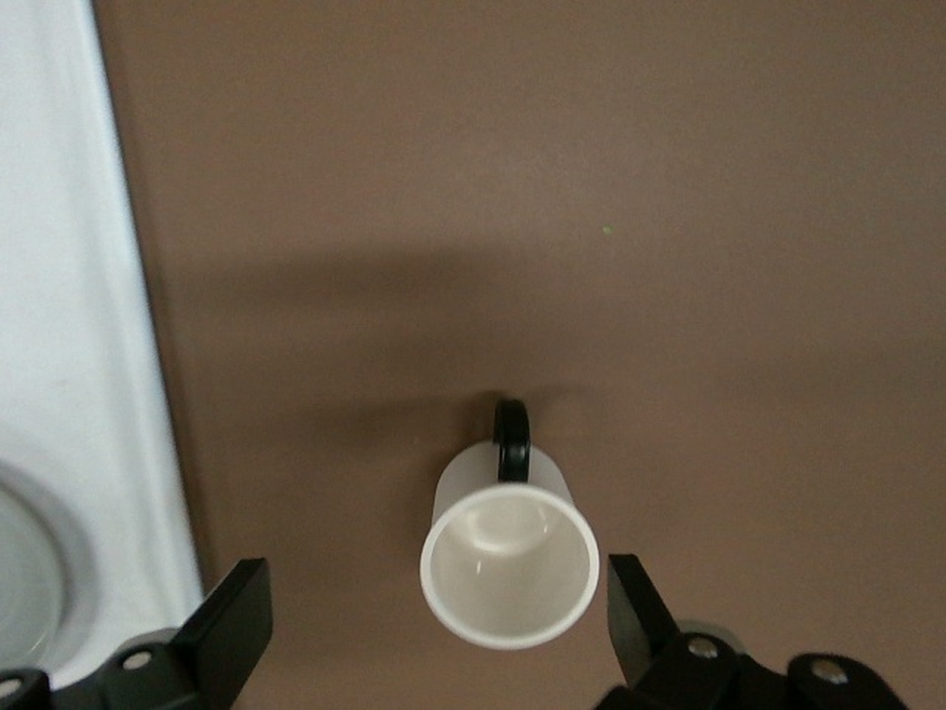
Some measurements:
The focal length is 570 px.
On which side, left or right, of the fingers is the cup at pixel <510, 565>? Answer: I'd say right.
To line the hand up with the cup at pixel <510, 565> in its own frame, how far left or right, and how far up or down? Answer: It's 1.4 in to the right and 4.1 in down in the gripper's frame.
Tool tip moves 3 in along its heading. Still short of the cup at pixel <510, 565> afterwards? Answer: Yes
